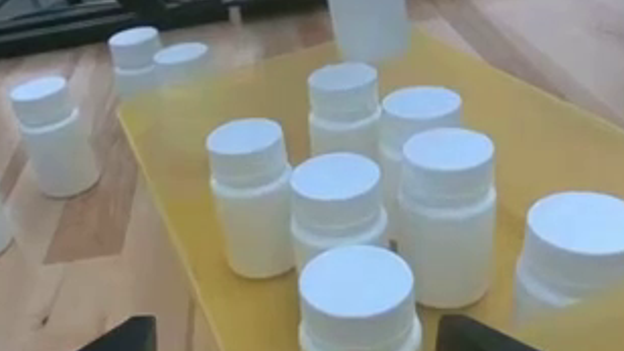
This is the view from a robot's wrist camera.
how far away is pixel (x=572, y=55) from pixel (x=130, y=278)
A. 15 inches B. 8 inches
A.
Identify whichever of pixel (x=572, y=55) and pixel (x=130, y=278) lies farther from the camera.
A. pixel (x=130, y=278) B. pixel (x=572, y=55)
B.
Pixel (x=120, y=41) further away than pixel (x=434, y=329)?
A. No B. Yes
B.
